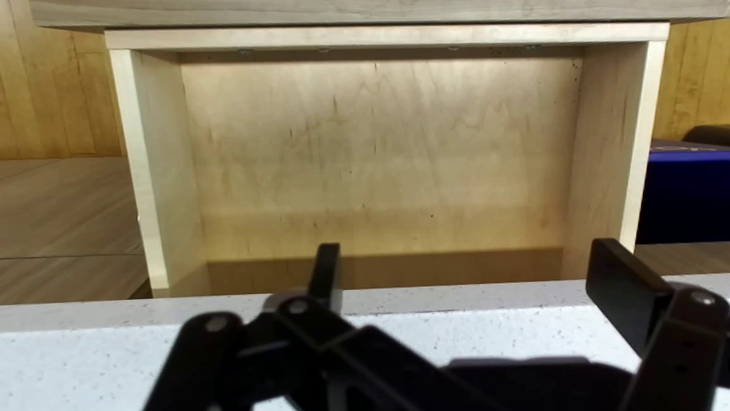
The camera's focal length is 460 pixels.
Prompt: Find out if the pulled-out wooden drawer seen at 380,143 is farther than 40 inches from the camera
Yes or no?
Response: No.

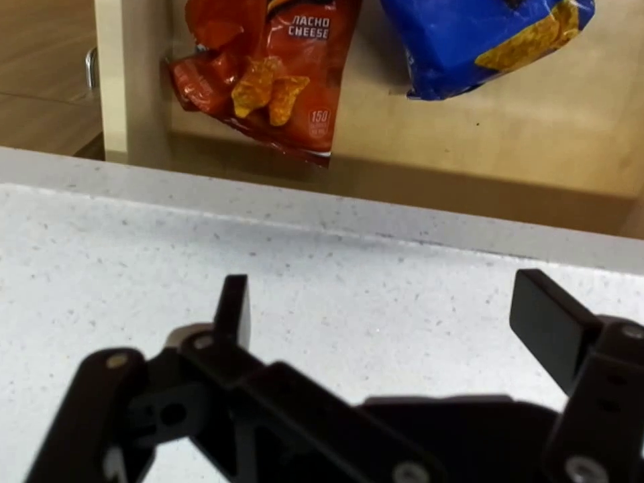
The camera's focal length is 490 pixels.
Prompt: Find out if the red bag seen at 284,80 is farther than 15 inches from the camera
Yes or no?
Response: No.

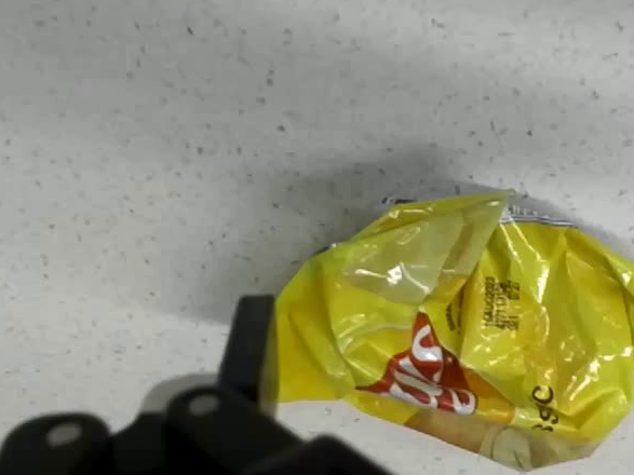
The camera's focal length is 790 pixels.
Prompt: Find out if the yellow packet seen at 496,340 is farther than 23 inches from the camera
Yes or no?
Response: No.

